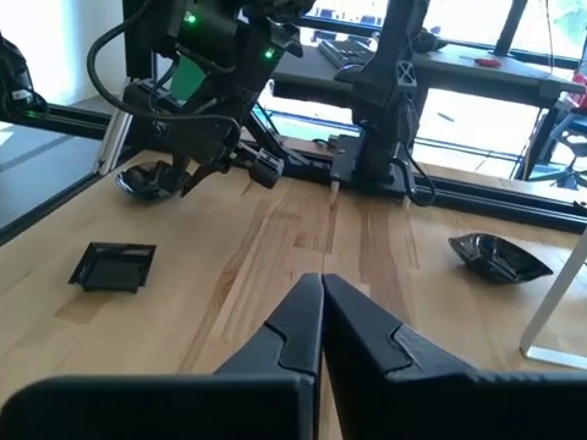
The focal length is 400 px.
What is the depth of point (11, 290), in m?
0.333
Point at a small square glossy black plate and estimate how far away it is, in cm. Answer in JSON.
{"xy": [495, 258], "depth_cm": 44.8}
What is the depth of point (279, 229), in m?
0.477
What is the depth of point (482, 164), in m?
3.091
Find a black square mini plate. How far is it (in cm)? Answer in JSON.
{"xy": [113, 268], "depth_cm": 36.4}
